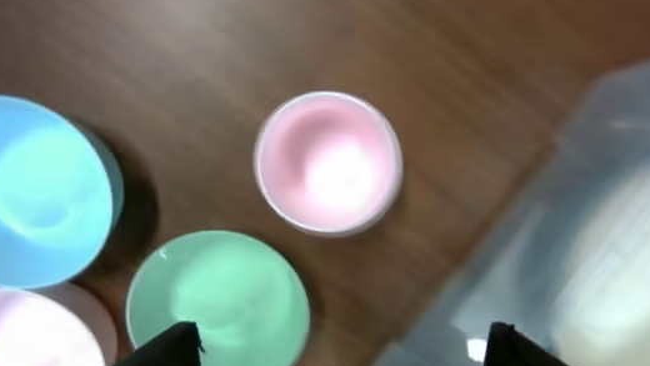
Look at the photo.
If I'm looking through this camera, how far away is the surface at (475, 252)? Use centimetres. Tell me briefly.
Its depth is about 31.6 cm.

Depth reading at the surface at (633, 286)? Use centimetres. Tell me briefly.
Roughly 30.1 cm.

So how far away from us is the surface at (121, 174) in this picture? Use centimetres. Tell me briefly.
Maybe 29.7 cm.

Which is nearer in depth, the surface at (503, 187) or the surface at (389, 195)? Tell me briefly.
Should be the surface at (389, 195).

Is the camera more than 19 cm away from the surface at (591, 246)?
Yes

